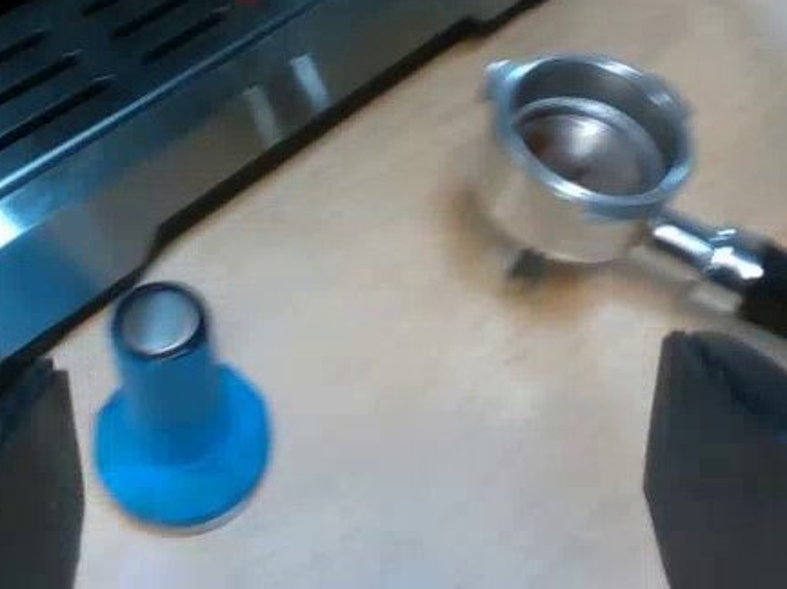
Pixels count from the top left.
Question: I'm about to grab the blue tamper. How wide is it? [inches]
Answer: 2 inches

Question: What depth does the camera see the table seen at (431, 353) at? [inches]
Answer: 14 inches

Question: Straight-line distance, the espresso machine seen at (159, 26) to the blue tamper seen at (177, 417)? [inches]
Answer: 5 inches

